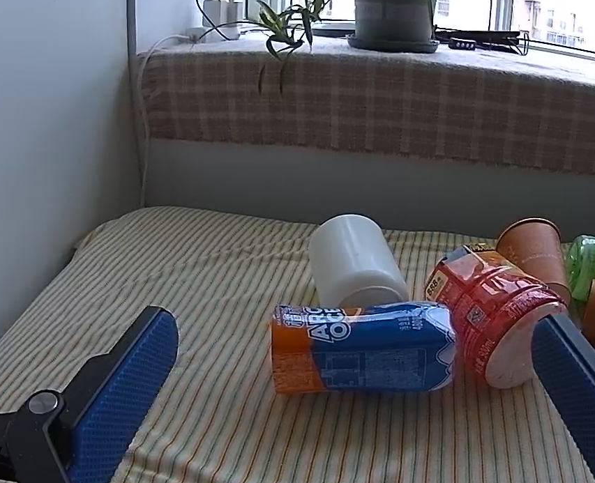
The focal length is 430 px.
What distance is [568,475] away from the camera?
0.684 feet

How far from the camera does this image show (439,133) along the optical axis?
529 mm

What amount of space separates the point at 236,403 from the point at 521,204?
0.471 m

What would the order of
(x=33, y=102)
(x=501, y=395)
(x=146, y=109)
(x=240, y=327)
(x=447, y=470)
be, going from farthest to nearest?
(x=146, y=109) → (x=33, y=102) → (x=240, y=327) → (x=501, y=395) → (x=447, y=470)

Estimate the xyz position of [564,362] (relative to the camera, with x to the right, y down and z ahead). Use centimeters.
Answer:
(6.1, 3.0, 8.4)

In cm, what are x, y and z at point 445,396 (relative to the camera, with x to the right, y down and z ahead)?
(10.4, 11.5, 28.6)

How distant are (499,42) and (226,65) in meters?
0.594

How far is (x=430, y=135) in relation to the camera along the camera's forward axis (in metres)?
0.534

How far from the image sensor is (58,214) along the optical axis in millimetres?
487

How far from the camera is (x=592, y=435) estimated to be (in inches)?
2.67

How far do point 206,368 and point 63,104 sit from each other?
37.4 cm

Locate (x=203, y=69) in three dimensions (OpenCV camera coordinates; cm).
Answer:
(-13.7, -23.6, 55.7)

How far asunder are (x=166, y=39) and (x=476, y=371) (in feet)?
2.052

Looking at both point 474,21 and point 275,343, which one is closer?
point 275,343

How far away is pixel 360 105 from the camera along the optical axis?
536 millimetres

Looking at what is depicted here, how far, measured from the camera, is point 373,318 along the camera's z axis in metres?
0.276

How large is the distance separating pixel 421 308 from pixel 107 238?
37.9 cm

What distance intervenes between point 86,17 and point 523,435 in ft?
2.101

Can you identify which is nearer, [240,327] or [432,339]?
[432,339]

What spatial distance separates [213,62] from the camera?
1.803 feet

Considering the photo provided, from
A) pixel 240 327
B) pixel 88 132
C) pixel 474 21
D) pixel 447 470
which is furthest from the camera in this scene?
pixel 474 21

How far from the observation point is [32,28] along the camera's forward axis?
1.226ft

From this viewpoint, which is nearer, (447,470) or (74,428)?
(74,428)
